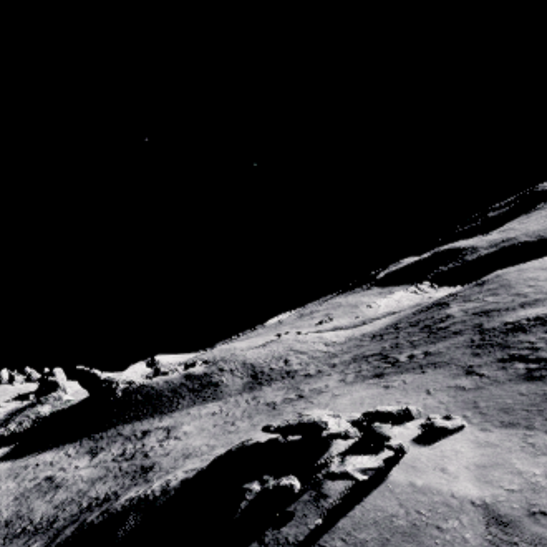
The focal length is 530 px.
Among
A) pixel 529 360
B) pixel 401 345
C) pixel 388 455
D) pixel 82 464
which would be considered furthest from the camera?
pixel 82 464

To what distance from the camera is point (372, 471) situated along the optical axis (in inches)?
406

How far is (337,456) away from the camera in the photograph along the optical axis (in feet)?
44.3

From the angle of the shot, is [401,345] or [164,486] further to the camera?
[401,345]

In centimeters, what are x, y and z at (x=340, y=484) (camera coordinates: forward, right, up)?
(1197, 160, -501)

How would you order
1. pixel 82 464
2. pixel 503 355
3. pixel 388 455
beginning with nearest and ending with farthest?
pixel 388 455 < pixel 503 355 < pixel 82 464

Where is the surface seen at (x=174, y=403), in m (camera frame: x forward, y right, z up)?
(40.15, -7.04, -9.90)

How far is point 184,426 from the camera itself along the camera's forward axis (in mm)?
33556

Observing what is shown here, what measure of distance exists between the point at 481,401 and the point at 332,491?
5.48 m

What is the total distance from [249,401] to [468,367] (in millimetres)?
17598

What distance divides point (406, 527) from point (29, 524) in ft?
69.1

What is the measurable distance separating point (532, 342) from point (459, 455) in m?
7.79

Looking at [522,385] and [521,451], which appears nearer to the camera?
[521,451]

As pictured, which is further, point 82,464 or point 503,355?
point 82,464

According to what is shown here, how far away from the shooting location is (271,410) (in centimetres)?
2689

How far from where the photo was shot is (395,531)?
9.64 m

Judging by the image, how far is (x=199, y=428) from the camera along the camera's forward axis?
3083 cm

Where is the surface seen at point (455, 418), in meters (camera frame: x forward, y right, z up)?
(13.48, 4.92, -3.97)

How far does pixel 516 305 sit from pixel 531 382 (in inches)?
426

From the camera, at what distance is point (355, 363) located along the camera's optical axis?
28997mm

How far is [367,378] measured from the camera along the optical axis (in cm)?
2340

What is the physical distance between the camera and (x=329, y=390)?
973 inches

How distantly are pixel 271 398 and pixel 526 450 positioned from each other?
20937mm
